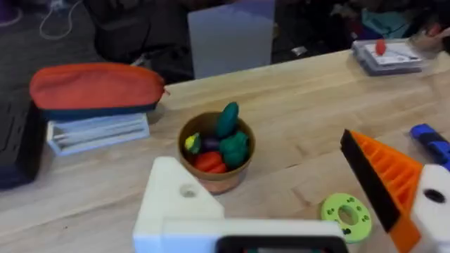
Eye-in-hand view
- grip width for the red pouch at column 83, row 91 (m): 0.104
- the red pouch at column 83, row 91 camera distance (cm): 48.1
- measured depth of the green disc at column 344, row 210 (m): 0.493
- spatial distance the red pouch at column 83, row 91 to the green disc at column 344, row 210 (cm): 54.7
